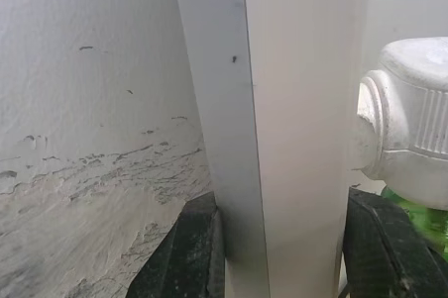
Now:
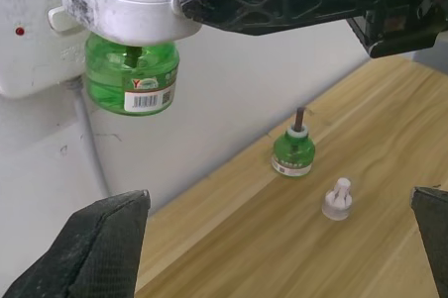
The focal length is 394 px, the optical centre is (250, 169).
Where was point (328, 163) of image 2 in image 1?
out of view
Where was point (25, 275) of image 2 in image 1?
on the gripper
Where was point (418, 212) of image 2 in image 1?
on the gripper
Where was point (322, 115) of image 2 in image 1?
hidden
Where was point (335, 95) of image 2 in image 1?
hidden
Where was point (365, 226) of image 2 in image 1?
out of view
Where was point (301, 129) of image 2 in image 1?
out of view
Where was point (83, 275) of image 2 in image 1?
on the gripper
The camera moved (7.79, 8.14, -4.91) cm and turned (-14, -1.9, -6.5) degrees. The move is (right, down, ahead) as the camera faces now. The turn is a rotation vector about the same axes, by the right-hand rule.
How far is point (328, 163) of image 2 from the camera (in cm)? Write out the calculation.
Match in image 1: out of view, so can't triangulate
Depth ≈ 42.3 cm
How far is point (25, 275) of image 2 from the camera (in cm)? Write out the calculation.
Match in image 1: it moves with the camera, so can't triangulate
Depth ≈ 6.4 cm
